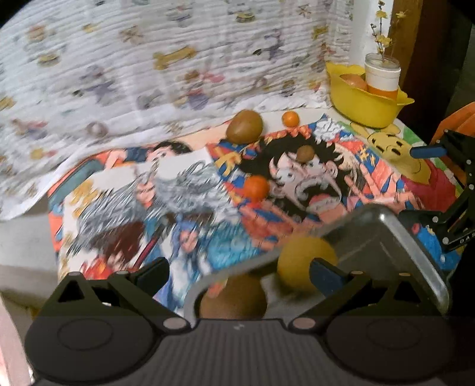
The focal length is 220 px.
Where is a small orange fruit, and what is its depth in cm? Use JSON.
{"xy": [256, 185], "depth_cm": 27.9}
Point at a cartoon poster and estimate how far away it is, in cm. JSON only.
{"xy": [170, 208], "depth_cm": 28.4}
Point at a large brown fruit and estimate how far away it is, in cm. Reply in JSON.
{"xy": [246, 126], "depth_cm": 33.6}
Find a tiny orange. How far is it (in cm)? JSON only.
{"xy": [291, 119], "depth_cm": 38.8}
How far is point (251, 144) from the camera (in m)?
0.368
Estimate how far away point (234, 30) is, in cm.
27.7
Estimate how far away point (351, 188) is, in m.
0.311
